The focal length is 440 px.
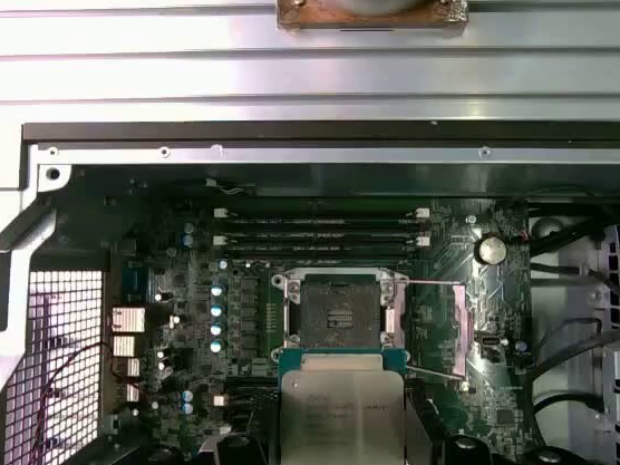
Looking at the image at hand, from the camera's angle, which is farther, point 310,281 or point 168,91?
point 168,91

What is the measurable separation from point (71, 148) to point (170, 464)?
14.9cm

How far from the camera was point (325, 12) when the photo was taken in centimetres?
36.0

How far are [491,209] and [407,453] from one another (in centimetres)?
23.5

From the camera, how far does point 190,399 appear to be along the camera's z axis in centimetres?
32.2

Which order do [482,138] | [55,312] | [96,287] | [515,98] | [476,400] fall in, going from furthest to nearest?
[515,98]
[476,400]
[96,287]
[55,312]
[482,138]

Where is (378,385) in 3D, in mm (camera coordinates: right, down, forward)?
(24, 53, 151)

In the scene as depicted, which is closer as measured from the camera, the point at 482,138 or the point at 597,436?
the point at 482,138

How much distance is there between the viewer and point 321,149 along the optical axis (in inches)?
7.47

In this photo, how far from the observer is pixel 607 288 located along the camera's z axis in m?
0.33

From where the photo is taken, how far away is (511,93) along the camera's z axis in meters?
0.35

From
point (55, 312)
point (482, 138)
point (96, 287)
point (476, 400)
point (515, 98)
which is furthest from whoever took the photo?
point (515, 98)

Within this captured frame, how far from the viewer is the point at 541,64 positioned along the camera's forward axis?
1.167 feet

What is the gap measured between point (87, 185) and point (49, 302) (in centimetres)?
7.3

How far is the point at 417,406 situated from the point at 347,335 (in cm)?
19.2

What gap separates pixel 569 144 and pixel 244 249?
0.737 feet

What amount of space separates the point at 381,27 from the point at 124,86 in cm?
21.8

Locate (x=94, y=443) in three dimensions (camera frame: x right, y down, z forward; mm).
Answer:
(-142, 139, 288)

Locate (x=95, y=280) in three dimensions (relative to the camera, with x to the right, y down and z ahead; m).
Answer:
(-0.143, 0.032, 0.295)

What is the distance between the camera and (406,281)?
33.0 cm

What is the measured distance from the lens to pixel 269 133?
0.19 metres

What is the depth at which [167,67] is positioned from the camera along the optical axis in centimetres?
36.6

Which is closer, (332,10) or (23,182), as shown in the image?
(23,182)
